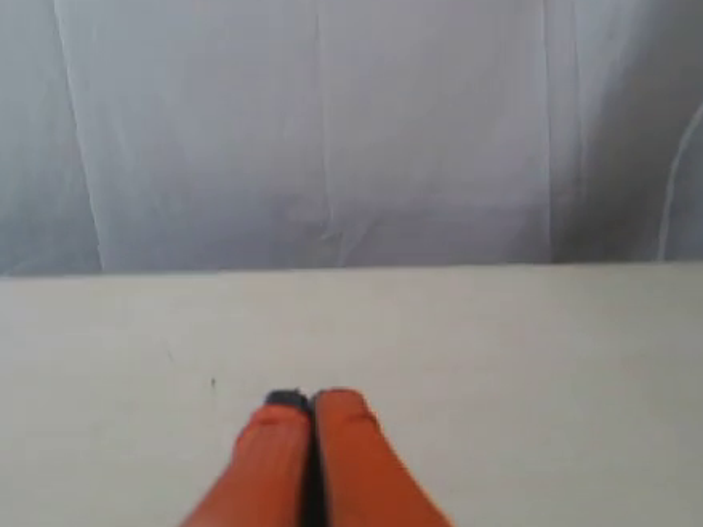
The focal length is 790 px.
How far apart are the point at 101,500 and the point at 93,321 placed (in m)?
0.228

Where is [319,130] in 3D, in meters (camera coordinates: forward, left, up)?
(0.783, 0.032, 0.133)

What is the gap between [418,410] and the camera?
0.525 m

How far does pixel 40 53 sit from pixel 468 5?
1.359 ft

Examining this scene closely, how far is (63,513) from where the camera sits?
1.435 feet

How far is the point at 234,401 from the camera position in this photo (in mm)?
537

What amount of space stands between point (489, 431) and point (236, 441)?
0.521 ft

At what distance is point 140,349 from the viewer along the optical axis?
0.601 m

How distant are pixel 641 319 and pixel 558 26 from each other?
0.284 m

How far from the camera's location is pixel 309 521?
10.0 cm

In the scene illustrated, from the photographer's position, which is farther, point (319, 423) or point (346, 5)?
point (346, 5)

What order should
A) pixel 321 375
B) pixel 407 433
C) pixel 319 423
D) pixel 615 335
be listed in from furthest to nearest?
pixel 615 335 → pixel 321 375 → pixel 407 433 → pixel 319 423

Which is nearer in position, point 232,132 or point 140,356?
point 140,356

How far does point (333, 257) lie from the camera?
84.1 centimetres

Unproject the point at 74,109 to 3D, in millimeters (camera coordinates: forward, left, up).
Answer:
(782, 279, 155)

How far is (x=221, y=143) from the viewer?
0.791 meters

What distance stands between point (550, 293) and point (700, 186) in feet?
0.791

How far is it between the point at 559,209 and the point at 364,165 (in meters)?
0.205

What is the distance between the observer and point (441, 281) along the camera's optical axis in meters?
0.708

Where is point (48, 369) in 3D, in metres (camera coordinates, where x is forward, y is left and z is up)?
(0.577, 0.223, -0.078)

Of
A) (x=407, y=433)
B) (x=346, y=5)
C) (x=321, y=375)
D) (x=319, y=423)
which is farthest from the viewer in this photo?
(x=346, y=5)

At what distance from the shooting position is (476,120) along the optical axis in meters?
0.777

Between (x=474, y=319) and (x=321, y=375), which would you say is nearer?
(x=321, y=375)
